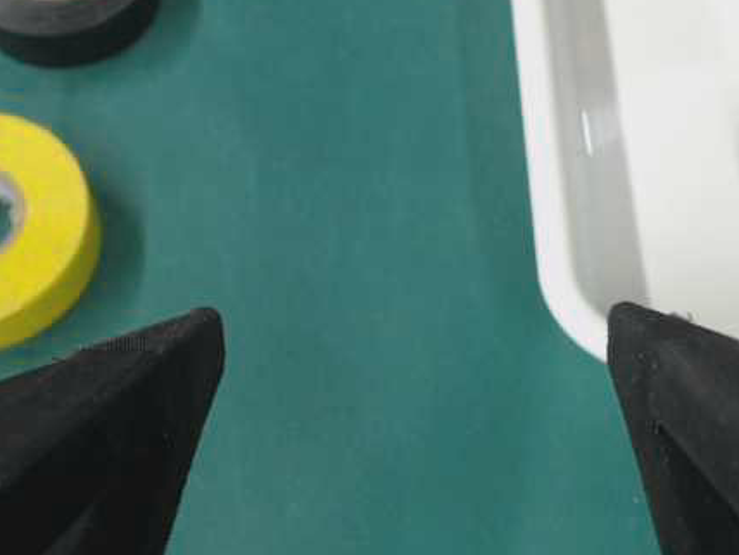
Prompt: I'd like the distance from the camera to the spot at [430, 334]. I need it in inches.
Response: 13.4

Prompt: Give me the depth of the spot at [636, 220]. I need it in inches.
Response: 14.2

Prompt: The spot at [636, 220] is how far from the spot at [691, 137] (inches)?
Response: 1.5

